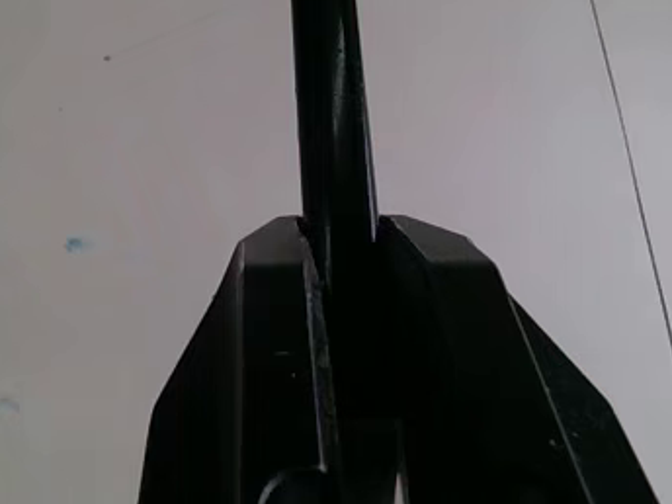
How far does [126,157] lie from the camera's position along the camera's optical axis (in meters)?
0.20

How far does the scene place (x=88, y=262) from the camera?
0.600 ft

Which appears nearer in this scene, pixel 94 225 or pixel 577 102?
pixel 94 225

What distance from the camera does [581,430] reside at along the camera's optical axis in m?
0.07

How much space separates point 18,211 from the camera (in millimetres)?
178

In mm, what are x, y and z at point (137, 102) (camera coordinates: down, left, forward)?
(-41, 55, 207)

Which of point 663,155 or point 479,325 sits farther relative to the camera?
point 663,155

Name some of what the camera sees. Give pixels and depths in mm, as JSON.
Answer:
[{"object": "black marker", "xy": [329, 104], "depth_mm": 96}]

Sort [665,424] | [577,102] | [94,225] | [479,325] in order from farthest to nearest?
[577,102]
[665,424]
[94,225]
[479,325]

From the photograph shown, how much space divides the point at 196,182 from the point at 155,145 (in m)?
0.01

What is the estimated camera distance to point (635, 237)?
0.30 meters

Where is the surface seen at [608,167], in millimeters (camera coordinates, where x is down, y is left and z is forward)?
(-33, -102, 307)

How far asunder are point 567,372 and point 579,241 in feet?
0.72

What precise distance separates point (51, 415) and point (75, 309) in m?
0.03

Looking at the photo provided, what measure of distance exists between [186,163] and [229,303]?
14.1 centimetres

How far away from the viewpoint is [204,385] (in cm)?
6.6

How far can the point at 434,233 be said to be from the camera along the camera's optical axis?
0.09 meters

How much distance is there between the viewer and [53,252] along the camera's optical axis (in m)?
0.18
